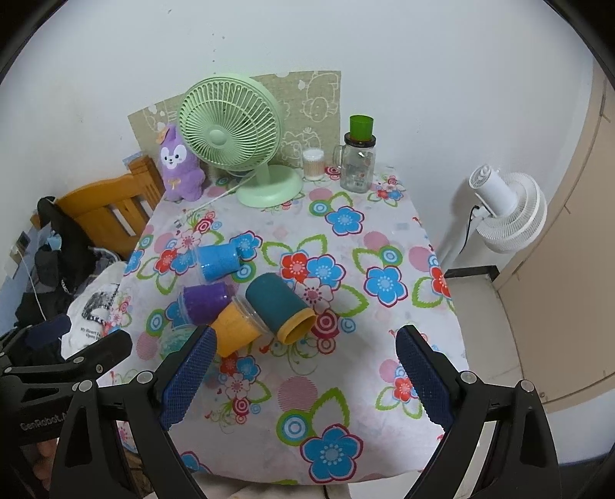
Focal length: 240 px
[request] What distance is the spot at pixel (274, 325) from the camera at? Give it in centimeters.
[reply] About 32.9 cm from the camera.
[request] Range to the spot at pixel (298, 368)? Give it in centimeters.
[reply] Looks like 33.1 cm.
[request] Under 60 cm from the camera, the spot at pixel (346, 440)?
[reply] yes
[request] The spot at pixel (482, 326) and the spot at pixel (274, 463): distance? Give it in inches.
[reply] Estimated: 51.3 in.
